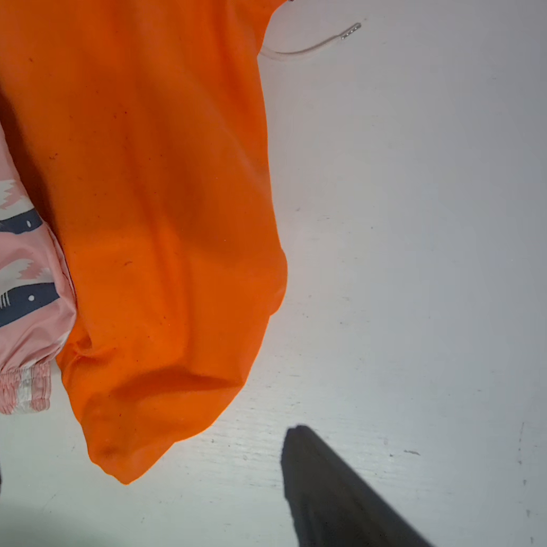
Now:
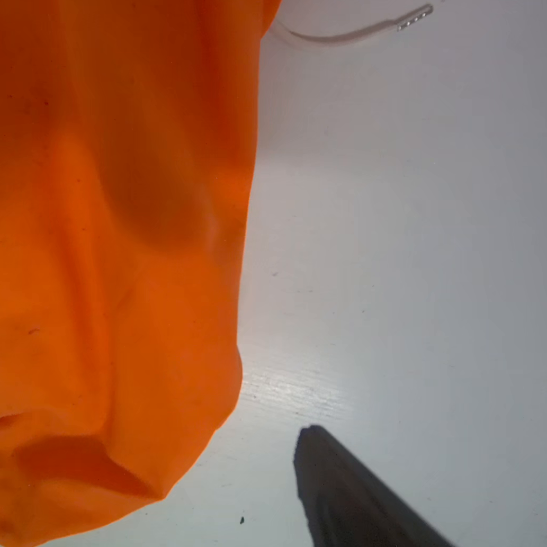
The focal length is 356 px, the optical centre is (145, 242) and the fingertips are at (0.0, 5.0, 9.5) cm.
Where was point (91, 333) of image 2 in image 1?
[167, 266]
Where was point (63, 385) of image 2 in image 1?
[151, 307]
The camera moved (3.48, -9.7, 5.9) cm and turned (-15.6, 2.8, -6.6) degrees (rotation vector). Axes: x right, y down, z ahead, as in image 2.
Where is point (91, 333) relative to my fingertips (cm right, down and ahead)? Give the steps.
Match in image 1: (167, 266)
Lens distortion: small
Without the rotation = (167, 266) rotated by (15.6, -2.8, 6.6) degrees = (152, 170)
Shift in y = 170 − 333 = -163 px
Pixels from centre = 170 − 242 = -72 px
Depth = (focal length × move down − pixels from centre × move ahead) ÷ shift = (356 × (-9.7) − (-72) × 5.9) ÷ (-163) = (-3453.2 − (-424.8)) ÷ (-163) = -3028.4 ÷ (-163) = 18.6 cm
Right of the camera ≈ -2.8 cm
Down from the camera ≈ 4.4 cm
Offset = (right, down, depth) − fingertips = (-2.8, 4.4, 18.6) − (0.0, 5.0, 9.5) = (-2.8, -0.6, 9.1) cm
Would closing now pinch that exact spot? no
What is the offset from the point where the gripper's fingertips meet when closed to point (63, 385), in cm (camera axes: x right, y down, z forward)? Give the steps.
Match in image 1: (151, 307)
Lens distortion: small
Without the rotation = (151, 307) rotated by (15.6, -2.8, 6.6) degrees = (132, 209)
Shift in y = 209 − 385 = -176 px
Pixels from centre = 209 − 242 = -33 px
Depth = (focal length × move down − pixels from centre × move ahead) ÷ shift = (356 × (-9.7) − (-33) × 5.9) ÷ (-176) = (-3453.2 − (-194.7)) ÷ (-176) = -3258.5 ÷ (-176) = 18.5 cm
Right of the camera ≈ -4.3 cm
Down from the camera ≈ 7.0 cm
Offset = (right, down, depth) − fingertips = (-4.3, 7.0, 18.5) − (0.0, 5.0, 9.5) = (-4.3, 2.0, 9.0) cm
Would closing now pinch that exact spot? no
